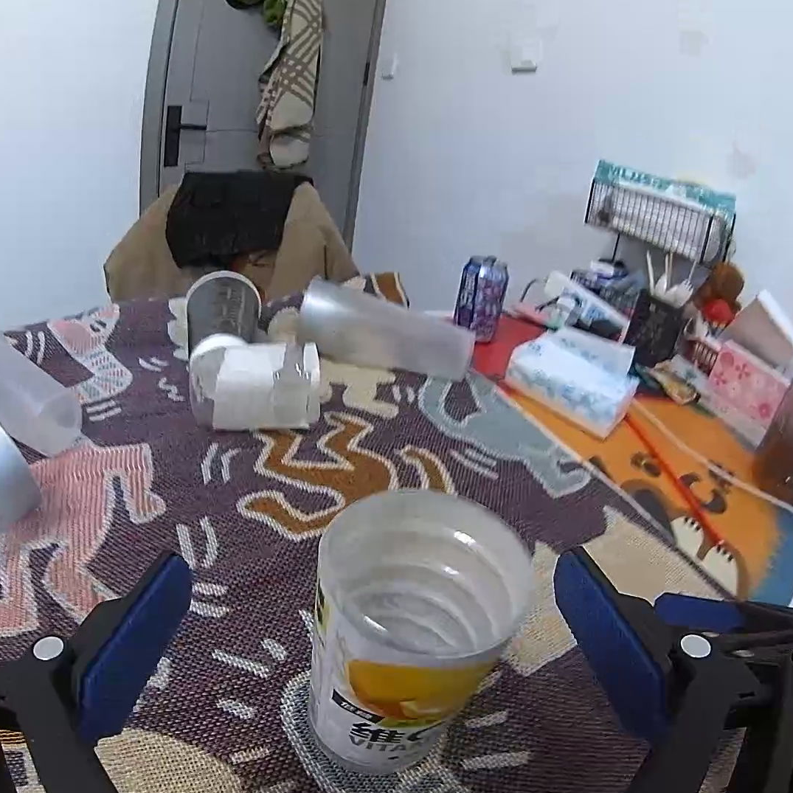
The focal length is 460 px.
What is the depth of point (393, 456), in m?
0.380
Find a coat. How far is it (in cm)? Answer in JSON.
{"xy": [229, 232], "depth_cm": 91.8}
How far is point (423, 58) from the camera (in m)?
1.218
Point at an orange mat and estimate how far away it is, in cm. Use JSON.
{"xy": [702, 462], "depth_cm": 44.8}
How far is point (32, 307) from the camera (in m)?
1.354
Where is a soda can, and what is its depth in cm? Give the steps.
Position in the image: (482, 295)
Edge pixels: (458, 292), (502, 302)
Size in pixels = √((502 - 458)² + (302 - 292)²) = 45 px
True size ≈ 6.3 cm
Depth = focal length × true size / size in pixels = 460 × 6.3 / 45 = 64.4 cm
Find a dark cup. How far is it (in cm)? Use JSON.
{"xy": [220, 306], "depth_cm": 42.6}
